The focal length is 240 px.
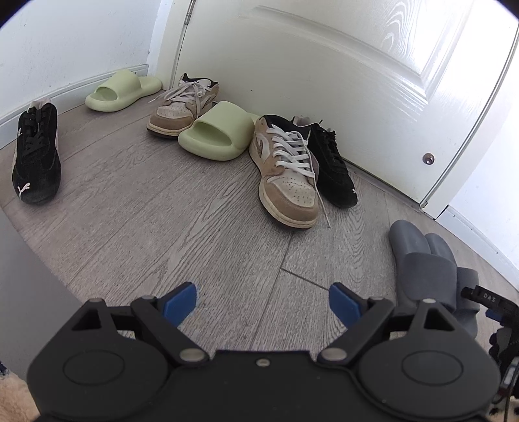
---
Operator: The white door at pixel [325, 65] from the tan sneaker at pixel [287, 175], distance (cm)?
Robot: 34.7cm
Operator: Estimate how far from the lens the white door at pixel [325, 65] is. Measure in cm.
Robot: 47.1cm
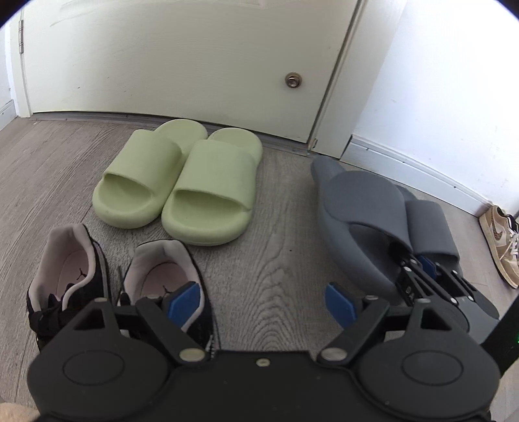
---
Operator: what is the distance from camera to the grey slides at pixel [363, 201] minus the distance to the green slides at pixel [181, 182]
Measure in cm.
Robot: -3.8cm
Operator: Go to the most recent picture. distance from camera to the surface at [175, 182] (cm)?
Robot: 30.0cm
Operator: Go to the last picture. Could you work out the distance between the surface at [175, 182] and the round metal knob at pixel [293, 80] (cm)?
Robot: 27.8cm
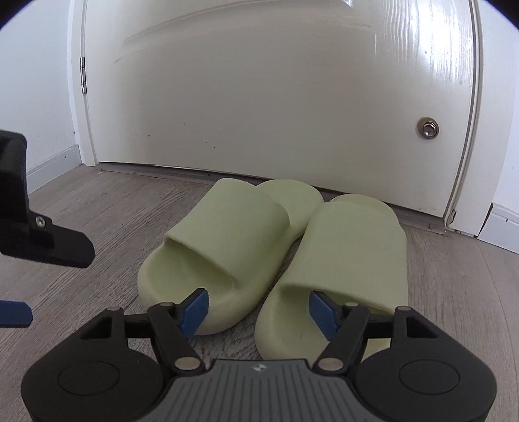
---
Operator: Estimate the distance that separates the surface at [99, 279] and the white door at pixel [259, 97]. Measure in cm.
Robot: 33.9cm
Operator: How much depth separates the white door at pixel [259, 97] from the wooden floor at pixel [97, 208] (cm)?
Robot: 6.8cm
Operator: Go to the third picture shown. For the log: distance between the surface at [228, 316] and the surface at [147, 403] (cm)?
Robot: 14.3cm
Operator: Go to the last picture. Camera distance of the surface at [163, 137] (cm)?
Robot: 43.8cm
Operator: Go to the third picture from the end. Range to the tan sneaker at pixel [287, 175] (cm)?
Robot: 36.5cm
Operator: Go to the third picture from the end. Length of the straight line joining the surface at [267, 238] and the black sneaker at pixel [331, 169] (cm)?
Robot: 21.3cm
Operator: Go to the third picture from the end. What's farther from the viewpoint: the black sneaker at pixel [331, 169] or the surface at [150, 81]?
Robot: the surface at [150, 81]
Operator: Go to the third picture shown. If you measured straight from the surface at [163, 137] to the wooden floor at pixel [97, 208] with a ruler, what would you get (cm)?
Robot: 19.3cm
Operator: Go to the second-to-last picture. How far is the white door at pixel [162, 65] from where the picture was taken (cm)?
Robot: 36.8cm
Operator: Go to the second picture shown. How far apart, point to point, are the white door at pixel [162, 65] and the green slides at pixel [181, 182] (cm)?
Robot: 28.7cm
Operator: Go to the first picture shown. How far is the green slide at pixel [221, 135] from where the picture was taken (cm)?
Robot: 43.4cm
